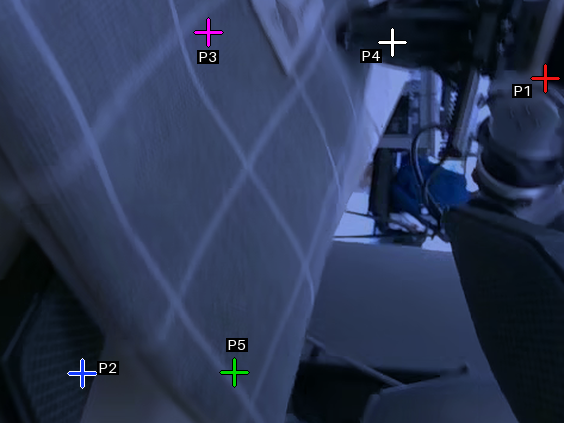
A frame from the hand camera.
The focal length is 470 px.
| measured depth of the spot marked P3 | 4 inches |
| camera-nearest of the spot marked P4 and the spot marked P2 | the spot marked P2 |
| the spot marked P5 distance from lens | 3 inches |
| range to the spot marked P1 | 8 inches |
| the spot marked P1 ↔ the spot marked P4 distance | 3 inches |
